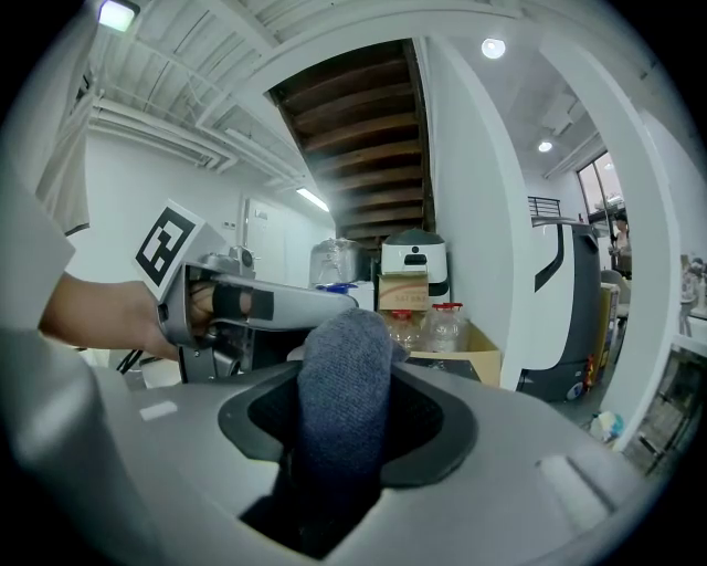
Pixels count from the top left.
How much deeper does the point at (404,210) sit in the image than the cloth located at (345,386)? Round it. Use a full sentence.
The front-to-back separation from the cloth located at (345,386) back to the point at (404,210) is 2.0 metres.
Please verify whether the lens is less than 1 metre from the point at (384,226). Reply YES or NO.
NO
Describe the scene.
A fisheye view from a gripper shows a dark blue-grey fabric item held up close, with a person's arm and a device at the left. Behind it are boxes, clear jars with red lids and white machines in a white-walled room. The underside of a dark brown staircase rises overhead.
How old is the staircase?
The photo can't show that.
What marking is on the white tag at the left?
A black and white square code pattern
